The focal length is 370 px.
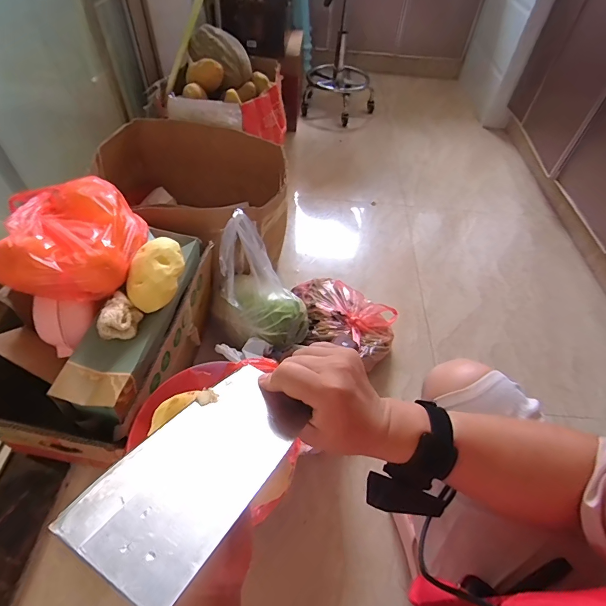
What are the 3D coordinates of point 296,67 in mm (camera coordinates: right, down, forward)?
(-28, -1013, 1586)

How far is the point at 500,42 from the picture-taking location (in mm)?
1743

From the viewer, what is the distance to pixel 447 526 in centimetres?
40.1

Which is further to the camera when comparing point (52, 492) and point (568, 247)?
point (568, 247)

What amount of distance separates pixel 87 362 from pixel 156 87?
92.0 cm

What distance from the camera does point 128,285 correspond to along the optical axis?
582 millimetres

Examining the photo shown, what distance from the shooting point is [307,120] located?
72.29 inches

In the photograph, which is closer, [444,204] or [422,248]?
[422,248]

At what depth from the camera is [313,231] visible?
7.847 feet

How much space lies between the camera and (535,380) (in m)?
0.95

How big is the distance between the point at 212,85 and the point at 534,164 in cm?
138.6

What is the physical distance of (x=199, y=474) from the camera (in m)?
0.25

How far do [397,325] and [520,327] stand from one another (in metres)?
0.37

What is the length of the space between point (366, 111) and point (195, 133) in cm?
112.3

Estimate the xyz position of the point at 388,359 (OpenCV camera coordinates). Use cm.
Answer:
(22.3, 14.8, 96.4)

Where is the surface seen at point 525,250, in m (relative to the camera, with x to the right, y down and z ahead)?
(0.790, -0.187, 1.305)

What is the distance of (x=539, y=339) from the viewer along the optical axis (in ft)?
3.43

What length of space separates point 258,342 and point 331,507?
0.36 m

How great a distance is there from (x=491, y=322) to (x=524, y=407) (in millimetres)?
742

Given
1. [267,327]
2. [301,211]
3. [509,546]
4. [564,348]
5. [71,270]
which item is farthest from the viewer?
[301,211]

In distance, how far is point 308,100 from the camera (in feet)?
6.13

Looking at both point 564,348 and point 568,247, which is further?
point 568,247

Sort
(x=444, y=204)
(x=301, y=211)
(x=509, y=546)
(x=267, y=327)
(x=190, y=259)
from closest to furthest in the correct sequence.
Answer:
1. (x=509, y=546)
2. (x=190, y=259)
3. (x=267, y=327)
4. (x=444, y=204)
5. (x=301, y=211)
